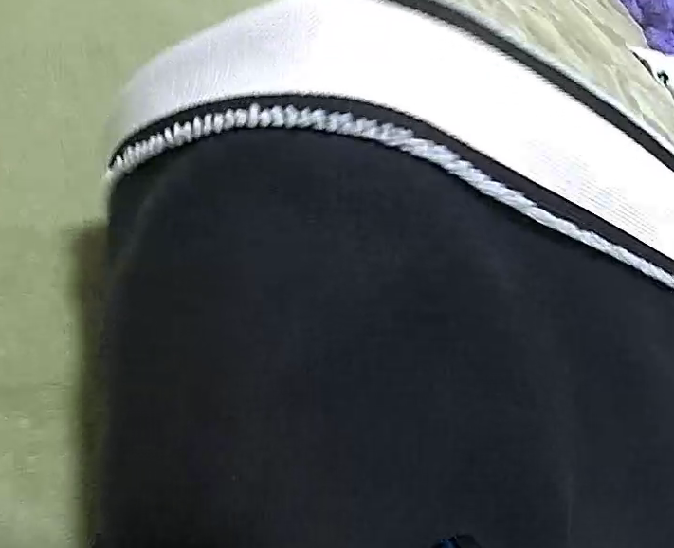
Operator: What depth would a depth sensor at the camera report for the surface at (254, 372)? Give it in centimeters. Leave out the unit.
Robot: 10.5
Operator: Where along the depth axis is the surface at (294, 160), counting from the camera? Give it in centimeters. Leave out the unit.
Robot: 12.8
Operator: Work out whether the surface at (160, 51) or the surface at (315, 191) is the more distant one.
Robot: surface at (160, 51)
Operator: Let me know the depth of the surface at (277, 328). Give it in centimeters. Leave out the unit.
Robot: 11.0
Operator: Looking at this photo, what's the depth of the surface at (41, 273)? Give it in centimeters. Leave out the unit.
Robot: 14.4
Operator: i need the depth for the surface at (346, 104)
Give it in centimeters. Leave out the unit.
Robot: 13.5
Operator: Tell me the distance between the surface at (41, 273) and the surface at (277, 328). Give it in centimeters. Leave out the unit.
Robot: 7.7
